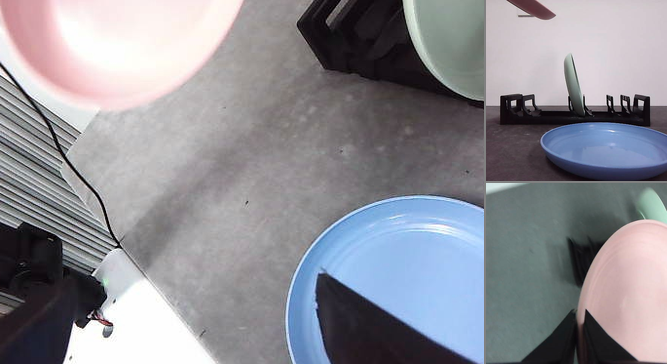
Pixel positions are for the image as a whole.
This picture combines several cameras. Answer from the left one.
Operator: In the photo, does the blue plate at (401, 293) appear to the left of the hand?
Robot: no
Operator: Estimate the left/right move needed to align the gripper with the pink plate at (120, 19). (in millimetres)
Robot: 55 mm left to line up with the pink plate at (120, 19).
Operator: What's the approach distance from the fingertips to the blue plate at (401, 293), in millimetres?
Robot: The blue plate at (401, 293): 200 mm.
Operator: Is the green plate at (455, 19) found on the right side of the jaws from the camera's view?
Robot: yes
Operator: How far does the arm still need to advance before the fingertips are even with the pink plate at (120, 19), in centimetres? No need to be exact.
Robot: About 24 cm along the axis.
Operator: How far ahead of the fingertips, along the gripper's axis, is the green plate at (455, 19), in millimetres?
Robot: 264 mm.
